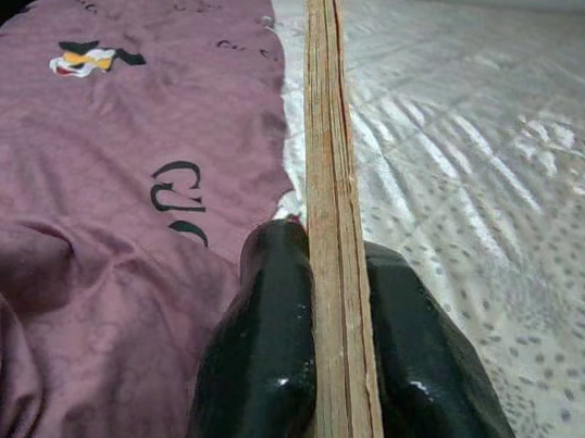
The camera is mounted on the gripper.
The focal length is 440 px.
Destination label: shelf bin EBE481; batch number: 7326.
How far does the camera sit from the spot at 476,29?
About 41.4 inches.
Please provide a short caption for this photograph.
A layered, wood-like strip stands between two dark gripper fingers above purple and pale fabric.
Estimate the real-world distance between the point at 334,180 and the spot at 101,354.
About 6.1 inches.
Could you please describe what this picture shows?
The picture shows a long, tan, layered strip between two glossy black gripper fingers, with a printed purple cloth on the left and a pale, shiny, patterned surface on the right.
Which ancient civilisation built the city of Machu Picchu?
The Inca civilisation
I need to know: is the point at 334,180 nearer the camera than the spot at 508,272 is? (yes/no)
Yes.
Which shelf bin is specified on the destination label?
Shelf bin EBE481
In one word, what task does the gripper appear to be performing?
Grasping
